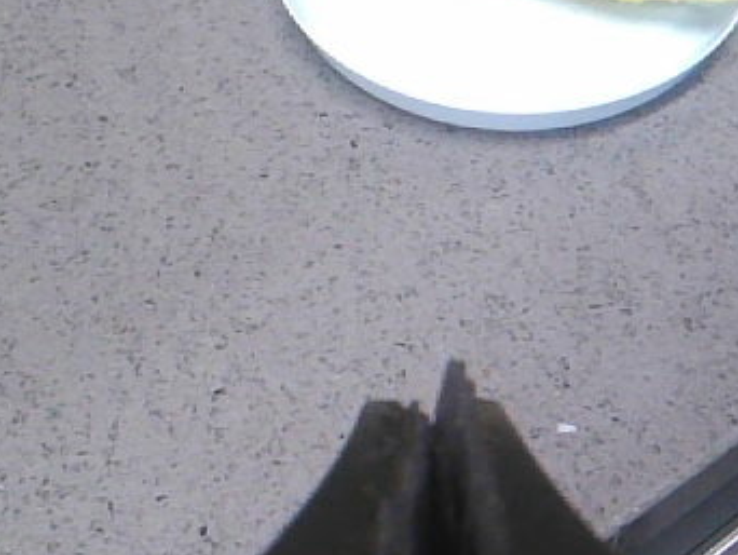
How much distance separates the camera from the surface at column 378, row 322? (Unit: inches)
I'd estimate 12.9 inches.

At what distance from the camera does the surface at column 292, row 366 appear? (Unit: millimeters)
321 millimeters.

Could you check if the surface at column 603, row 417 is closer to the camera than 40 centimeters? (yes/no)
Yes.

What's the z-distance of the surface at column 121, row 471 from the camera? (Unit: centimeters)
Roughly 30.5 centimeters from the viewpoint.

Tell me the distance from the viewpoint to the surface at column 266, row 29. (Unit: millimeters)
It's about 403 millimeters away.

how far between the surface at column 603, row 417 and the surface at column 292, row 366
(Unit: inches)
roughly 3.7 inches

